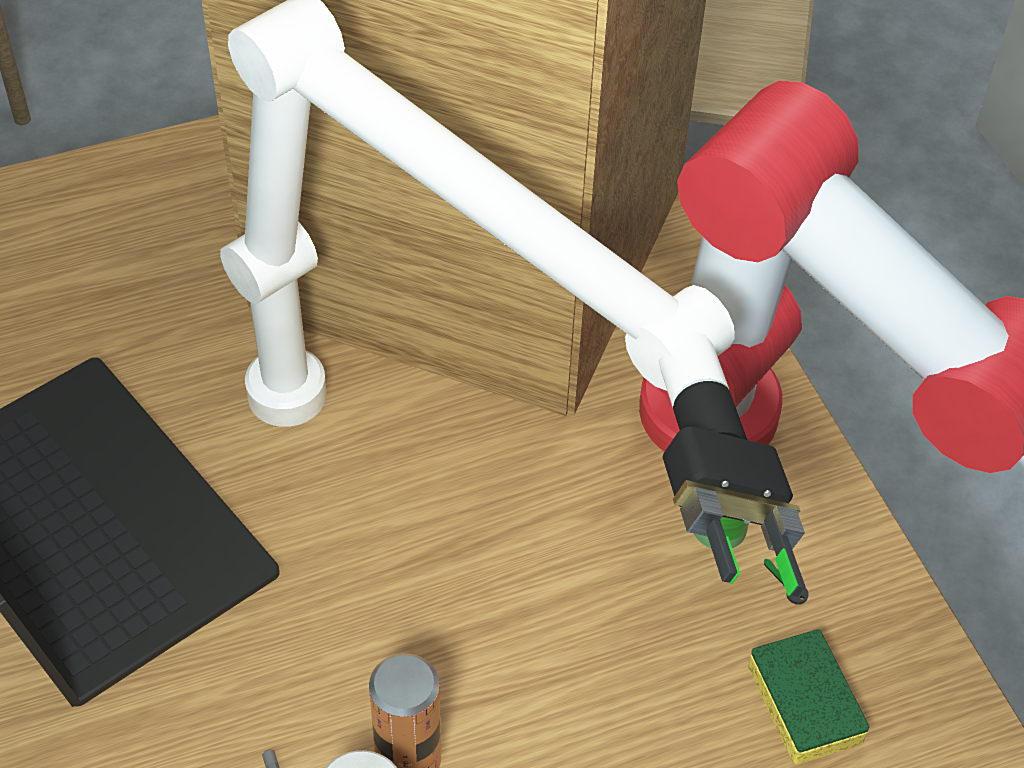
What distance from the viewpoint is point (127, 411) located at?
161.5 centimetres

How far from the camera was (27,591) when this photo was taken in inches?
58.82

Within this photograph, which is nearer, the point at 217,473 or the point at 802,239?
the point at 802,239

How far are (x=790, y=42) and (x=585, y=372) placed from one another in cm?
98.7

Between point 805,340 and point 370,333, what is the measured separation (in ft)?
3.933

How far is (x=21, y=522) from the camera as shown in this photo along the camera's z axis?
153.7 cm

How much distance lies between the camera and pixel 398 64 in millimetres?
1370

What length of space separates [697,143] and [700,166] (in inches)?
64.83

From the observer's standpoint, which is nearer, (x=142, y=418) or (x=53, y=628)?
(x=53, y=628)

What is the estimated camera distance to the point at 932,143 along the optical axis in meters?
2.973

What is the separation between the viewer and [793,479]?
5.243 ft

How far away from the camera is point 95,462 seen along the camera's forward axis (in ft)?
5.180

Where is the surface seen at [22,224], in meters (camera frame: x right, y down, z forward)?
(-0.497, -0.162, 1.772)

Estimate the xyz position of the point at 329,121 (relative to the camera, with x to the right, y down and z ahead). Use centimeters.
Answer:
(-15.2, -21.8, 145.1)

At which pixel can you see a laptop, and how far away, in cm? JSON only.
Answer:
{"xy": [109, 534], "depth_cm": 153.1}

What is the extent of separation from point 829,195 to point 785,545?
317 millimetres

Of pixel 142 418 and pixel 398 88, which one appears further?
pixel 142 418

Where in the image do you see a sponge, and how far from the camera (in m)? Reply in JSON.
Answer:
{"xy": [807, 696], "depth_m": 1.430}

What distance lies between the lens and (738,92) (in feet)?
7.770
